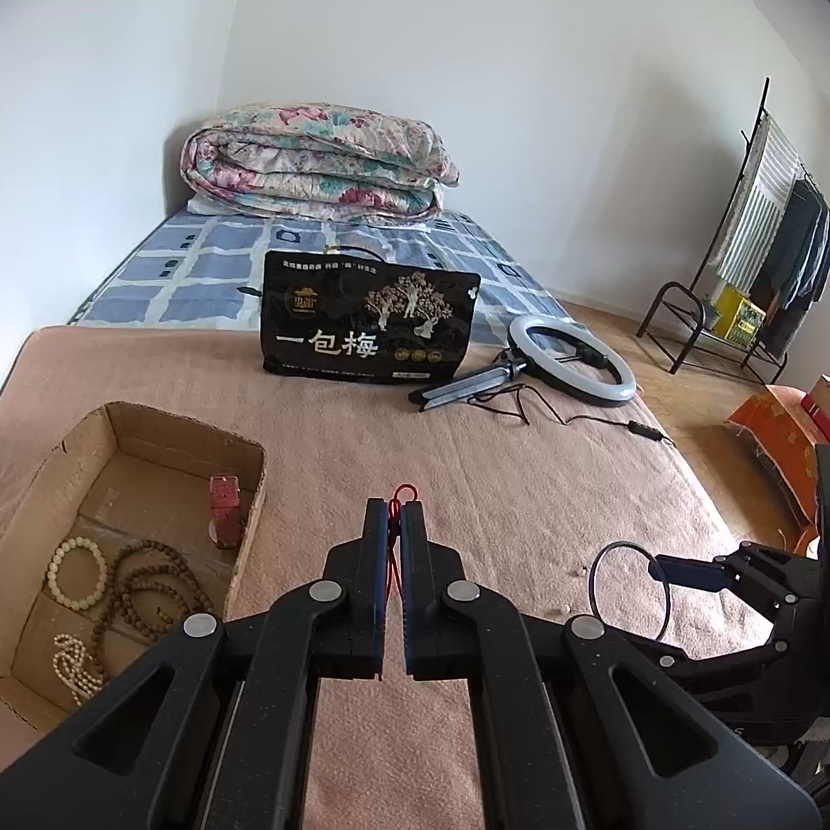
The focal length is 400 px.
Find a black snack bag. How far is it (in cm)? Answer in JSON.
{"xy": [370, 325], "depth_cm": 43.9}
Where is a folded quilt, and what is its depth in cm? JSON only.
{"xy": [318, 163], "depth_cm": 88.9}
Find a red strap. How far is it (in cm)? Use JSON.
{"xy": [224, 504], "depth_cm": 25.5}
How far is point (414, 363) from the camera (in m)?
0.47
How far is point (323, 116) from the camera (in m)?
0.80
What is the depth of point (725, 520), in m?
0.92
